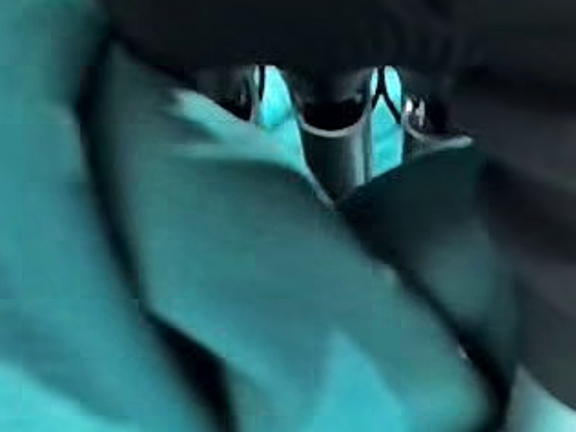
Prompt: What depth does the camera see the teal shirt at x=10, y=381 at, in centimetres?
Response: 10.8 cm.

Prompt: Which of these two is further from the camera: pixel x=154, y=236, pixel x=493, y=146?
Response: Pixel x=154, y=236.

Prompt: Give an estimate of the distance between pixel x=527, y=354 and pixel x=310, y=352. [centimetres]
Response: 3.5 cm.

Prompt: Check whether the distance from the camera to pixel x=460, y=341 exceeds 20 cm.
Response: No.

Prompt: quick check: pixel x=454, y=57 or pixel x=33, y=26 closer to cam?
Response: Pixel x=454, y=57.

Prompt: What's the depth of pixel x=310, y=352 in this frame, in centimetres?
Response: 9.0 cm.

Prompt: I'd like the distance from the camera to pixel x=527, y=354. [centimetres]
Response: 7.2 cm.

